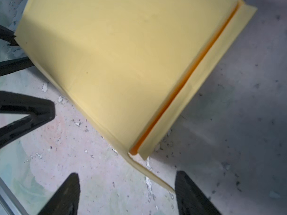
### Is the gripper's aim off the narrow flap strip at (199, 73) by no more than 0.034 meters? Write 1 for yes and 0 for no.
0

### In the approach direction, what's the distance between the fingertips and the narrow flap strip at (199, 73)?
The narrow flap strip at (199, 73) is 2.3 centimeters ahead.

